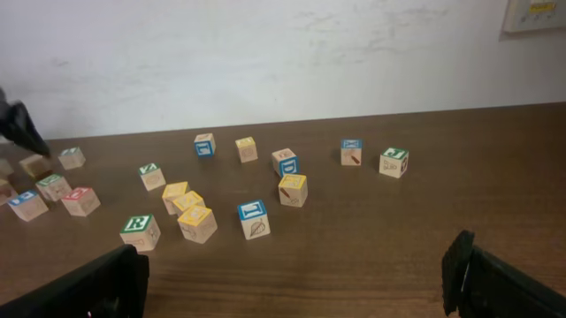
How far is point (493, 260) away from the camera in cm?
7.6

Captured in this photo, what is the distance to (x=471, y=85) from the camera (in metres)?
0.568

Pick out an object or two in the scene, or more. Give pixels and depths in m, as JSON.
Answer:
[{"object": "white wall", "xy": [283, 54], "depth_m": 0.570}]

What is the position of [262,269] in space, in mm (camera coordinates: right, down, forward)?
(-19, 117, 300)

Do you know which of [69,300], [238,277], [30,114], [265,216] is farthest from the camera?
[30,114]

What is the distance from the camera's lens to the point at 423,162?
1.449 ft

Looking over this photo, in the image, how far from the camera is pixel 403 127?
21.60 inches

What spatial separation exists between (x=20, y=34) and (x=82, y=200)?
44.8 cm

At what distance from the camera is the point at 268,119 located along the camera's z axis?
64.4cm

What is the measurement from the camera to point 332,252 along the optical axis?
0.311 m

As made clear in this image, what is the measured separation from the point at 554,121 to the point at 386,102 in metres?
0.286

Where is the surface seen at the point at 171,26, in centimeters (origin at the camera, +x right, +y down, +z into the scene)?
(-21.5, -26.0, 56.1)

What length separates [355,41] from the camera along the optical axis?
1.792 ft

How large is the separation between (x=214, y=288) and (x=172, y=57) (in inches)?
18.96

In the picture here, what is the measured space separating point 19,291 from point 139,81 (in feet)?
1.453

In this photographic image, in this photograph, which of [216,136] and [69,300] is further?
[216,136]

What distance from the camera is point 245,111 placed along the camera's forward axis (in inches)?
25.13

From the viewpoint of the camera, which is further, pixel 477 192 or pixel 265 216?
pixel 477 192
